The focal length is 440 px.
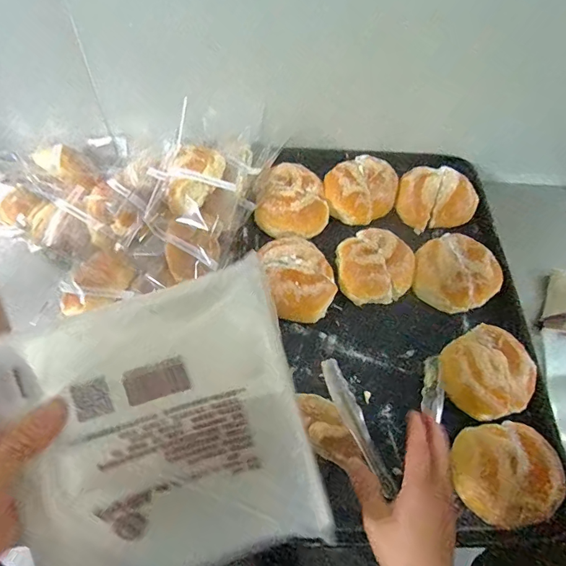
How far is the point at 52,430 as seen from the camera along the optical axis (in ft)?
0.93

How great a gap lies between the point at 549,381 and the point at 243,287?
0.52 meters

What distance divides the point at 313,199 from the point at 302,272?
0.13 meters

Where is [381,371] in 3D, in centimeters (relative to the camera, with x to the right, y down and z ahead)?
(13.5, 12.2, 60.1)

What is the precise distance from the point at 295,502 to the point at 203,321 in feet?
0.46

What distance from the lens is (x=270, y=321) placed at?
0.943 feet

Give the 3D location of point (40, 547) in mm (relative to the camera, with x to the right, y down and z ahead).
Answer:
(-158, 173, 285)

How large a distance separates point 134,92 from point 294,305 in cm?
43.3

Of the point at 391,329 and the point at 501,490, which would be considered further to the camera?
the point at 391,329

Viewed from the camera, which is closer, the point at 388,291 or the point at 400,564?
the point at 400,564

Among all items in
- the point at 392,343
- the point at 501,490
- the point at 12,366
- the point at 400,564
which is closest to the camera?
the point at 12,366

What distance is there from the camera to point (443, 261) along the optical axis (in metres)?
0.62

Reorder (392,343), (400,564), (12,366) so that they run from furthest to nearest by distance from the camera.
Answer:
(392,343), (400,564), (12,366)

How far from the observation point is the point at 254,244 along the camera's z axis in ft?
2.18

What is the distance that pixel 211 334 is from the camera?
285 millimetres

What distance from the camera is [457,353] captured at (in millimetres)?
572

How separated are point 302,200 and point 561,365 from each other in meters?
0.43

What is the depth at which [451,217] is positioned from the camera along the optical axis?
706mm

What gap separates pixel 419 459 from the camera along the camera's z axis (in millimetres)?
366

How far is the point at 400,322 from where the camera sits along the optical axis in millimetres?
643

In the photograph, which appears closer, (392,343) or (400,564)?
(400,564)

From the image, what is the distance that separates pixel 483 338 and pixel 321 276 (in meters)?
0.23

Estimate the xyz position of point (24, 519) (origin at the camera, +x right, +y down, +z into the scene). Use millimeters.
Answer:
(-165, 151, 278)
